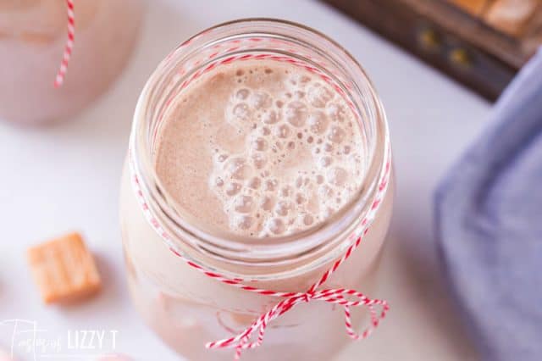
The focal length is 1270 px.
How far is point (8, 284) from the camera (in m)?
0.471
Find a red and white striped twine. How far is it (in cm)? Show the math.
Pixel: (286, 298)
Endpoints: (187, 41), (355, 339)
Apparent size = √((355 − 187)² + (339 − 41)²) = 342 px
Actual size ≈ 10.0 cm
Depth = focal length × actual size / apparent size = 1270 × 10.0 / 342 = 37.1 cm
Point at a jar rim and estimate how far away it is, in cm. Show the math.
Pixel: (254, 247)
Endpoints: (193, 36), (310, 267)
Apparent size = √((310 − 193)² + (267 − 36)²) = 259 px
Actual size ≈ 7.2 cm
Depth = focal length × actual size / apparent size = 1270 × 7.2 / 259 = 35.3 cm
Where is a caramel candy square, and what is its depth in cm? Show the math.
Pixel: (63, 269)
Endpoints: (35, 246), (92, 293)
Apparent size = √((92 − 35)² + (293 − 246)²) = 74 px
Actual size ≈ 2.7 cm
Depth = focal length × actual size / apparent size = 1270 × 2.7 / 74 = 46.3 cm
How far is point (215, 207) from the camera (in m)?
0.380
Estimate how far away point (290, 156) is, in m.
0.389
